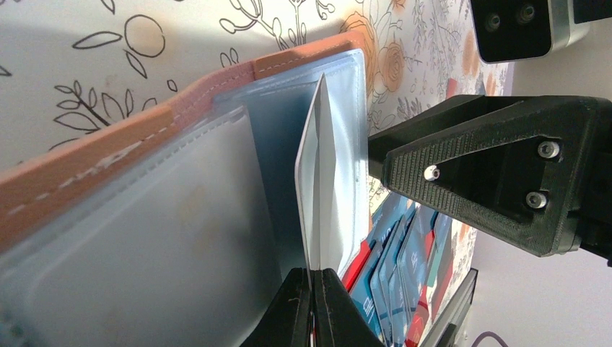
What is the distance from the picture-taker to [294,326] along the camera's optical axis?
0.204ft

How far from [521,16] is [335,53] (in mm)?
95

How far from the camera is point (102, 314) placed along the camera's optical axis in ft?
0.224

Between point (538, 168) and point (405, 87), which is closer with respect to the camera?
point (538, 168)

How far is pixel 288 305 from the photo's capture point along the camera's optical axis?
6.9 cm

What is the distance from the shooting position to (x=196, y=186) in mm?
82

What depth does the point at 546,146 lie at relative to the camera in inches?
4.86

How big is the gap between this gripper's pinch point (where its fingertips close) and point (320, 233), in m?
0.021

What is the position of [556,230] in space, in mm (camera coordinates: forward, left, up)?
(127, -102, -24)

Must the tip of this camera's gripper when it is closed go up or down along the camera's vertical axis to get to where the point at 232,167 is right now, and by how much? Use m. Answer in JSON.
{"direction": "up", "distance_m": 0.036}

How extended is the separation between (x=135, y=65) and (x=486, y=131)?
0.119 m

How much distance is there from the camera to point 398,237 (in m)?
0.223

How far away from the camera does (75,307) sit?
6.4cm

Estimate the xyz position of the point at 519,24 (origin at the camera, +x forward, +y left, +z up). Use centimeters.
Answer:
(14.6, -10.0, 7.0)

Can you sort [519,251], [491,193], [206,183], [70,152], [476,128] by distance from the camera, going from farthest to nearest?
[519,251] → [491,193] → [476,128] → [206,183] → [70,152]

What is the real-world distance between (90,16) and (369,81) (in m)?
0.119

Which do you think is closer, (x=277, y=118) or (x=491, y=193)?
(x=277, y=118)

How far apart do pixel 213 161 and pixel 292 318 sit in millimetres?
45

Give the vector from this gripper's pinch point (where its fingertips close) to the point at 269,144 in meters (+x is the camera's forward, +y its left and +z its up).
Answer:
(0.006, 0.014, 0.044)

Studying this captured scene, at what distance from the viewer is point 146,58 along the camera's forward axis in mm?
70

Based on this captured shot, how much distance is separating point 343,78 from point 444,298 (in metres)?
0.402

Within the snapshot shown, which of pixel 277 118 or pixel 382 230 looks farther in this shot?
pixel 382 230

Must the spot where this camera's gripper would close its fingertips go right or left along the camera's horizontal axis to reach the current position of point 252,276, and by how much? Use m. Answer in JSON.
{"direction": "left", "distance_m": 0.020}

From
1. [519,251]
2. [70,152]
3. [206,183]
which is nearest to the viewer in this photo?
[70,152]

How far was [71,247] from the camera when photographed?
62 mm

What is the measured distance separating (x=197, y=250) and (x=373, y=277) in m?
0.133

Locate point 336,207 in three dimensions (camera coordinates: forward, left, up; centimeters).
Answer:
(12.3, -1.1, -1.4)
